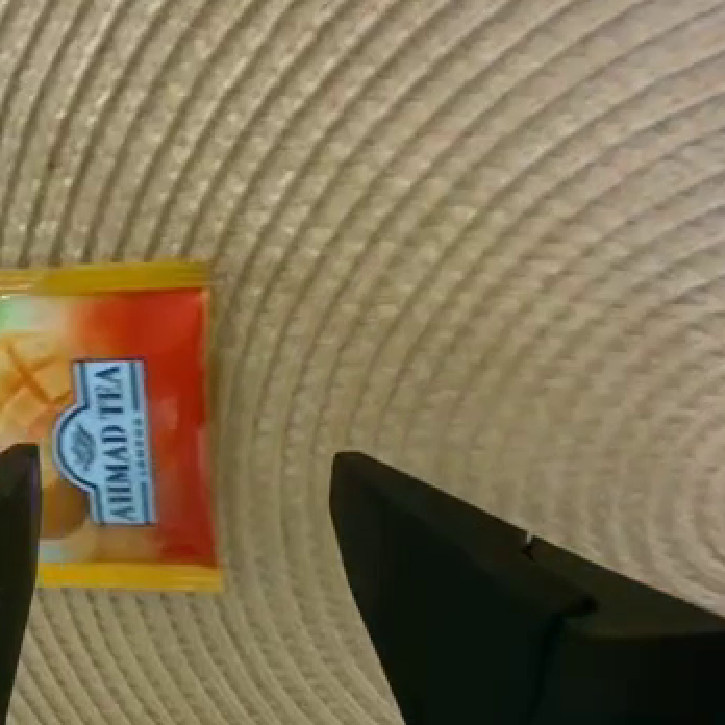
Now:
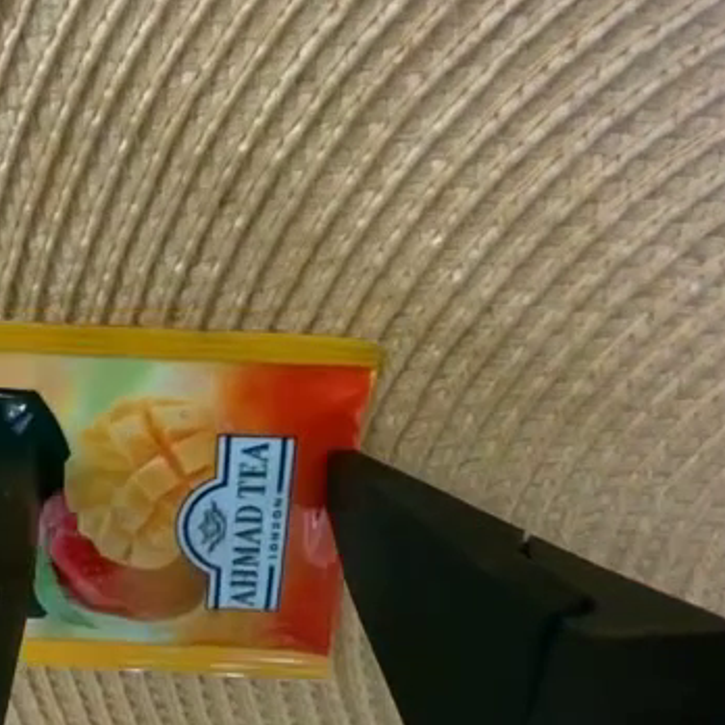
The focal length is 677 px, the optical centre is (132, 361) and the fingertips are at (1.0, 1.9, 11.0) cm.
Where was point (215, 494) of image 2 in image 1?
[79, 417]
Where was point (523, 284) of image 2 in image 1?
[322, 220]
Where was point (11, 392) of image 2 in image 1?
out of view
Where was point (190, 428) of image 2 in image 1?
[47, 357]
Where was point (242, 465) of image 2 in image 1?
[98, 388]
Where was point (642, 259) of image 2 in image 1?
[421, 191]
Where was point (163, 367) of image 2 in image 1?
[18, 304]
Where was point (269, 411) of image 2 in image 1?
[114, 336]
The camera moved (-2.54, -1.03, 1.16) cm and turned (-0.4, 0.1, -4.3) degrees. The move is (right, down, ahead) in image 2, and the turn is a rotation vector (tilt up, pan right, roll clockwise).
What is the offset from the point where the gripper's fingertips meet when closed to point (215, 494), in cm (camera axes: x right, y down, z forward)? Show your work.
In image 1: (79, 417)
Lens distortion: small
Without the rotation = (79, 417) rotated by (0.4, -0.1, 4.3) degrees = (74, 408)
Parallax in x = 74 − 215 = -141 px
Pixels from centre = 74 − 132 = -58 px
Depth = (focal length × move right − pixels from centre × move ahead) ÷ parallax = (677 × (-2.54) − (-58) × 1.16) ÷ (-141) = (-1719.58 − (-67.28)) ÷ (-141) = -1652.3 ÷ (-141) = 11.7 cm
Right of the camera = (x − centre x) × depth ÷ focal length = (215 − 132) × 11.7 ÷ 677 = 1.4 cm
Down from the camera = (y − centre y) × depth ÷ focal length = (494 − 361) × 11.7 ÷ 677 = 2.3 cm
Offset = (right, down, depth) − fingertips = (1.4, 2.3, 11.7) − (1.0, 1.9, 11.0) = (0.4, 0.4, 0.7) cm
Would the fingertips close on that exact spot? maybe
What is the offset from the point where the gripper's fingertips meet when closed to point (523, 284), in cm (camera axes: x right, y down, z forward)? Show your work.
In image 1: (322, 220)
Lens distortion: small
Without the rotation = (322, 220) rotated by (0.4, -0.1, 4.3) degrees = (331, 230)
Parallax in x = 331 − 523 = -192 px
Pixels from centre = 331 − 132 = 199 px
Depth = (focal length × move right − pixels from centre × move ahead) ÷ parallax = (677 × (-2.54) − 199 × 1.16) ÷ (-192) = (-1719.58 − 230.84) ÷ (-192) = -1950.42 ÷ (-192) = 10.2 cm
Right of the camera = (x − centre x) × depth ÷ focal length = (523 − 132) × 10.2 ÷ 677 = 5.9 cm
Down from the camera = (y − centre y) × depth ÷ focal length = (284 − 361) × 10.2 ÷ 677 = -1.2 cm
Offset = (right, down, depth) − fingertips = (5.9, -1.2, 10.2) − (1.0, 1.9, 11.0) = (4.9, -3.1, -0.8) cm
Would the fingertips close on that exact spot? no
